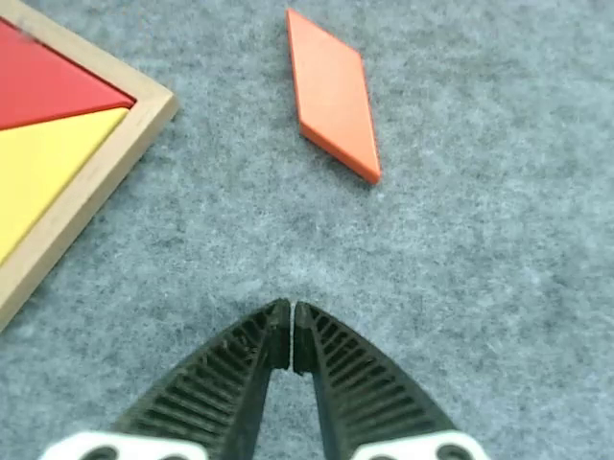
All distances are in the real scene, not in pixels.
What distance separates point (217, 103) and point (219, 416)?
0.119m

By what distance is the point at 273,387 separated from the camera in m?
0.138

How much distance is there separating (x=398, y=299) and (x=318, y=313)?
34 mm

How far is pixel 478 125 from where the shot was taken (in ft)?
0.525

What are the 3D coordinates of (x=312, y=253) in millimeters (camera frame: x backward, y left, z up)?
(-148, 2, -8)

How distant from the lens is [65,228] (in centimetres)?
14.5

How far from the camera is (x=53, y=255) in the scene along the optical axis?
14.5 cm

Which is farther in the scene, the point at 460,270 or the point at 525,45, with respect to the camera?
the point at 525,45

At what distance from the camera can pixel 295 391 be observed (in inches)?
5.42

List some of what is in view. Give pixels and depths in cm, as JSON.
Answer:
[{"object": "orange parallelogram", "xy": [333, 93], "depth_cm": 15.5}]

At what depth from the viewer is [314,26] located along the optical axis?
16.2 cm

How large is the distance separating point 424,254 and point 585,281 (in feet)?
0.173

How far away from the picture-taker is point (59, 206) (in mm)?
146

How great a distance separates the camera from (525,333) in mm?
140

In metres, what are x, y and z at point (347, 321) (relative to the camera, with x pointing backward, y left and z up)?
(-0.142, -0.010, -0.030)

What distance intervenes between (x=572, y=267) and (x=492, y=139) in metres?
0.052
